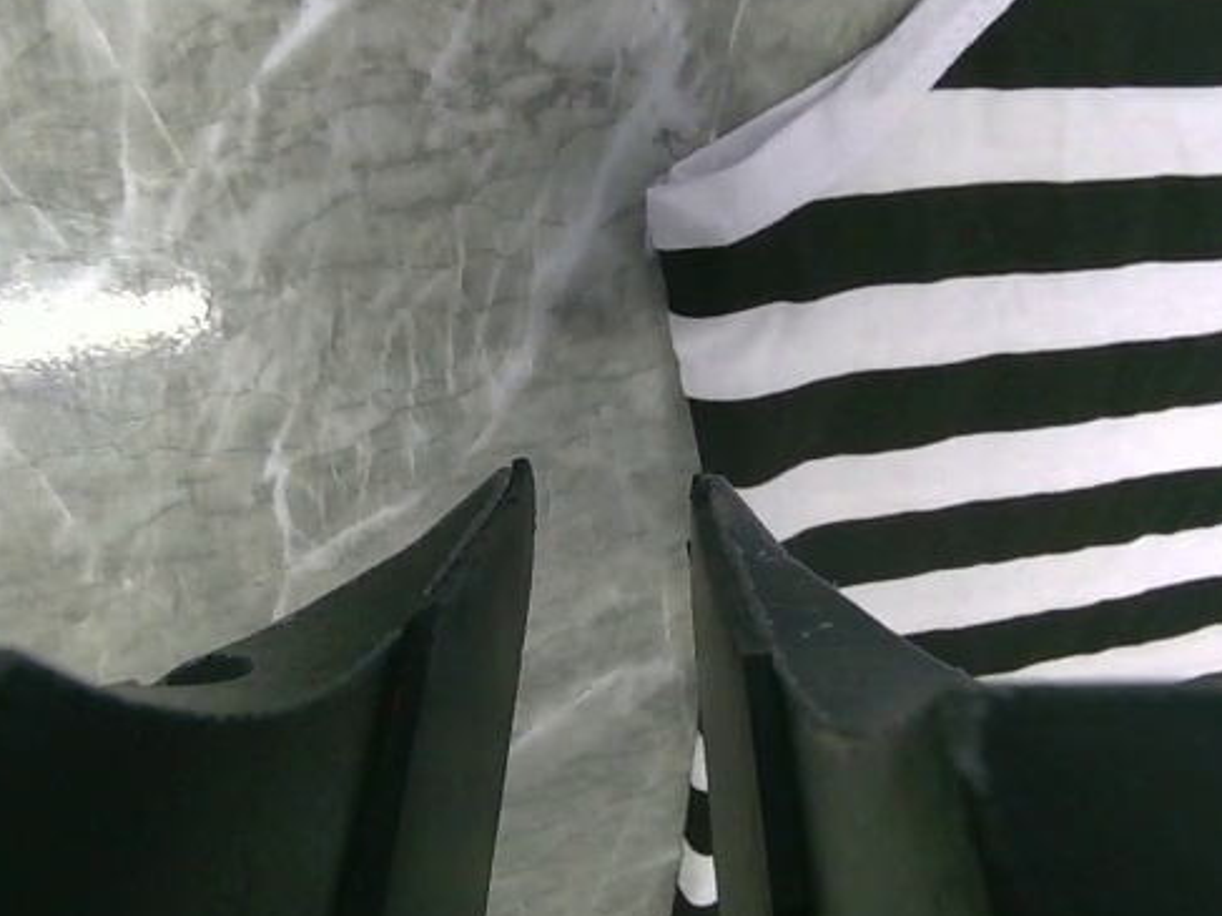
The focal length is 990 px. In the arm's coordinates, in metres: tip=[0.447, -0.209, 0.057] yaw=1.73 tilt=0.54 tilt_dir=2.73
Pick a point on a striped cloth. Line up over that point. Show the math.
Striped cloth: pixel (1062, 307)
Going straight down, the gripper lands at: (550, 379)
Gap right in the image ≈ 0.112 m
Gap up in the image ≈ 0.004 m
Image right, in the arm's axes = (cos(yaw), sin(yaw)) = (cos(1.73), sin(1.73)) = (-0.159, 0.987)
Image up, in the arm's axes = (-sin(yaw), cos(yaw)) = (-0.987, -0.159)
Move = gap right · image right + gap up · image up = 0.112 · (-0.159, 0.987) + 0.004 · (-0.987, -0.159) = (-0.022, 0.110) m
Goal = tip + move = (0.447, -0.209) + (-0.022, 0.110) = (0.425, -0.099) m
Length of the move = √((-0.022)² + 0.110²) = 0.112 m
Already lined up (within 0.02 m)? 0.112 ≥ 0.02, so no
